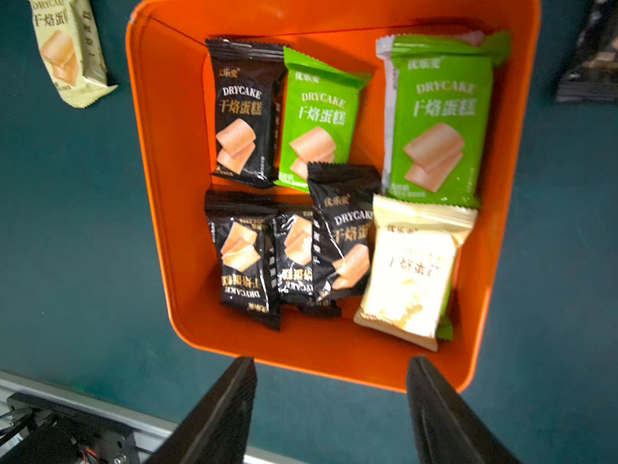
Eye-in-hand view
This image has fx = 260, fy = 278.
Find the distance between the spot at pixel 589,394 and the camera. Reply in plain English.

Along the camera's viewing axis, the spot at pixel 589,394 is 172 mm out.

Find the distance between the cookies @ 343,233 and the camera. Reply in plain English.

Along the camera's viewing axis, the cookies @ 343,233 is 155 mm out.

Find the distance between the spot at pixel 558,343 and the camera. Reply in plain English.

Along the camera's viewing axis, the spot at pixel 558,343 is 169 mm out.

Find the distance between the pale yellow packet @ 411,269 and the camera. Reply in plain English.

Along the camera's viewing axis, the pale yellow packet @ 411,269 is 153 mm out.

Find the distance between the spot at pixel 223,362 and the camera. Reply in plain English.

Along the camera's viewing axis, the spot at pixel 223,362 is 258 mm out.

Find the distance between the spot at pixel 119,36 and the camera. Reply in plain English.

Along the camera's viewing axis, the spot at pixel 119,36 is 203 mm out.

